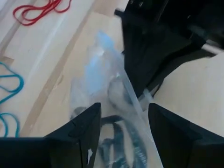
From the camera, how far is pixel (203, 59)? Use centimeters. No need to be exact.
25

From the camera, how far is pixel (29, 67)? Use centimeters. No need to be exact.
25

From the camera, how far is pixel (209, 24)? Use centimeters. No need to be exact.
11

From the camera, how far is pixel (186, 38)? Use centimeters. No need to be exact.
10

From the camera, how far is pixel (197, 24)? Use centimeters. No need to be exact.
10

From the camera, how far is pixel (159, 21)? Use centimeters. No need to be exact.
9

